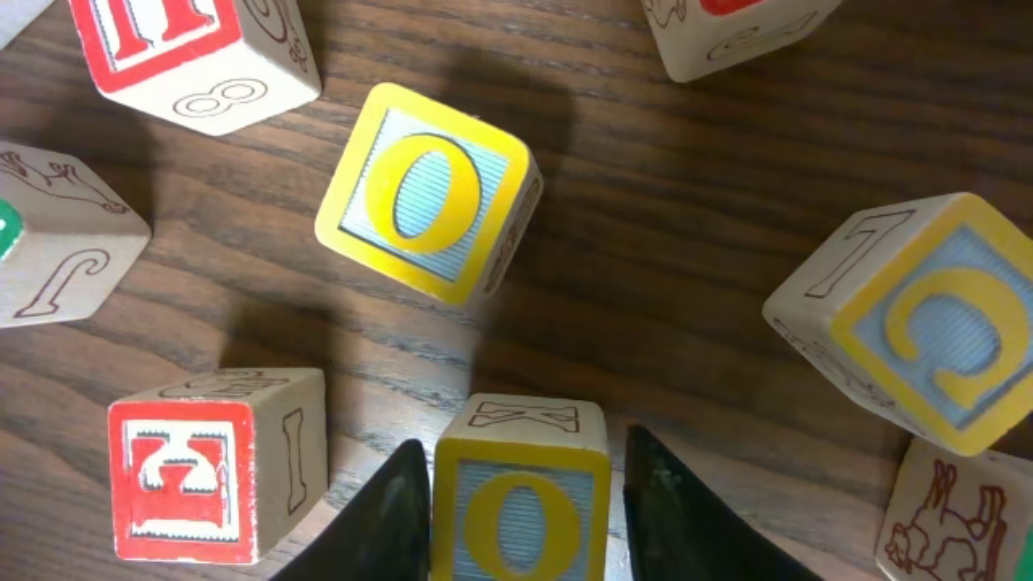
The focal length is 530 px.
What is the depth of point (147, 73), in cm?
9.2
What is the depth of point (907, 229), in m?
0.080
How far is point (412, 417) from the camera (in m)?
0.120
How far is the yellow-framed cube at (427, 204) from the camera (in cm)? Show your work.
True span ≈ 2.9 cm
Edge pixels: (395, 278), (467, 114)
Span in the image = √((467 - 395)² + (278 - 114)²) = 179 px
Depth = focal length × true span / span in the image = 530 × 2.9 / 179 = 8.6 cm
